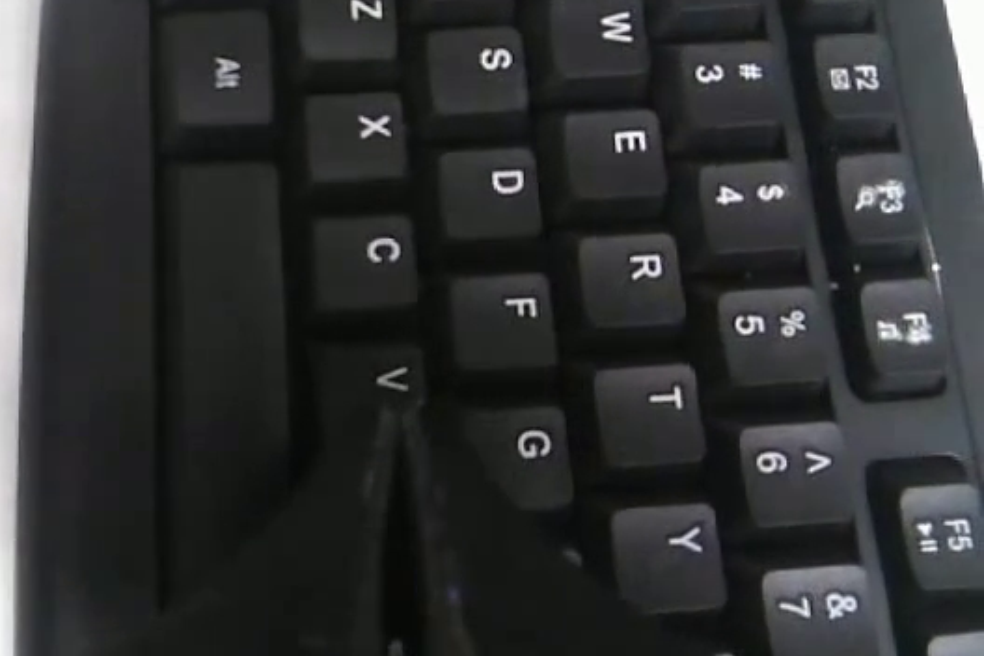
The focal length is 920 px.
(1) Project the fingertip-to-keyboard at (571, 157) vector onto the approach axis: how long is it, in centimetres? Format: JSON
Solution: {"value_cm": 3.1}
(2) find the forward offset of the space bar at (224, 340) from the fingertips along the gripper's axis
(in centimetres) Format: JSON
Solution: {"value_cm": 1.6}
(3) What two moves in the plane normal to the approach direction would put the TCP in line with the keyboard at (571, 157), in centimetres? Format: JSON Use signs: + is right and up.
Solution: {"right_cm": 2.6, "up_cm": 4.1}
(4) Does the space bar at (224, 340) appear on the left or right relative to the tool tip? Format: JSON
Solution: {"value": "left"}
